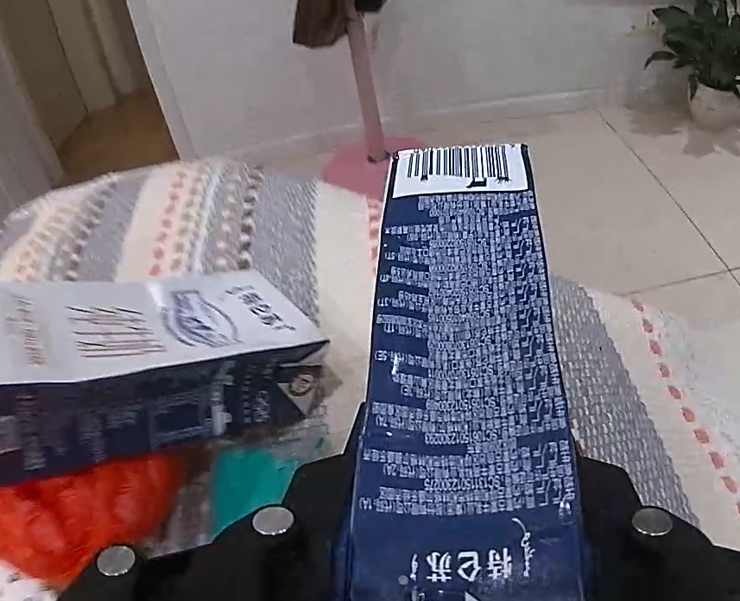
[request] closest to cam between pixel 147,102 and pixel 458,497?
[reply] pixel 458,497
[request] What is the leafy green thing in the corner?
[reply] It is a potted plant.
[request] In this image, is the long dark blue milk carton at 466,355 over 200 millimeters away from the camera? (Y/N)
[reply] N
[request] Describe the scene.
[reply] A black gripper holds a dark blue carton covered in small print above a striped woven cloth. Another carton, white and blue, lies to the left near something bright red. Behind them are a pale tiled floor, a white wall and a potted plant.
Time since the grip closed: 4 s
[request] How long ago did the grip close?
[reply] The grip closed 4 seconds ago.
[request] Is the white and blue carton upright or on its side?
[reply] Lying on its side
